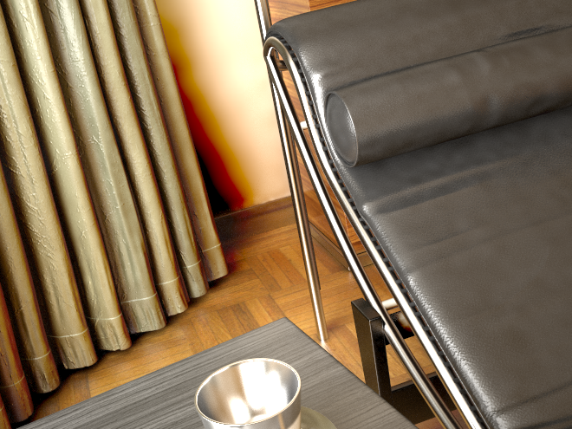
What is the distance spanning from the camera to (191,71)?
2.29 meters

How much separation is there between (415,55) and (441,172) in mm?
222

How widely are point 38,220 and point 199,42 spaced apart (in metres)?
0.81

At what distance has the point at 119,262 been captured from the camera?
1.95 metres

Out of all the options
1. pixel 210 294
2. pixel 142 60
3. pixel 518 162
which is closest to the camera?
pixel 518 162

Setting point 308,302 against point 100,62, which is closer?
point 100,62

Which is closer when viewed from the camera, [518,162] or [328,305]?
[518,162]

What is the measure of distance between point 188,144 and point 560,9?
1.04 m

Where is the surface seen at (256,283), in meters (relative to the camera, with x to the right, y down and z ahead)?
(-0.09, 0.20, 2.21)

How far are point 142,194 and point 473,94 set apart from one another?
100 centimetres

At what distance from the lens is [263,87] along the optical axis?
238 cm

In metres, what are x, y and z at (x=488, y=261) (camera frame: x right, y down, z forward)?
(0.30, 0.07, 1.19)

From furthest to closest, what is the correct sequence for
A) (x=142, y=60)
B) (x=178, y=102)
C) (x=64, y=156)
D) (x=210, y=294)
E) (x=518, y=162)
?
(x=210, y=294) > (x=178, y=102) > (x=142, y=60) > (x=64, y=156) > (x=518, y=162)

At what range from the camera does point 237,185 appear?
2.46 m

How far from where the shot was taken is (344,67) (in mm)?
1323

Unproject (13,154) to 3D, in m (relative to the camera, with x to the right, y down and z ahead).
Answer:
(-0.62, -0.13, 1.69)

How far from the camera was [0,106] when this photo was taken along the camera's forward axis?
1640 millimetres

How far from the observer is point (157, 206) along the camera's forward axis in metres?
1.98

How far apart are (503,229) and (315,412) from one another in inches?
22.5

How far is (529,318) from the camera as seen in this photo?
1.13m

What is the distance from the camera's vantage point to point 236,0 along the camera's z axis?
2.27 metres

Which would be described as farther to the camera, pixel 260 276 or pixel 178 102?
pixel 260 276
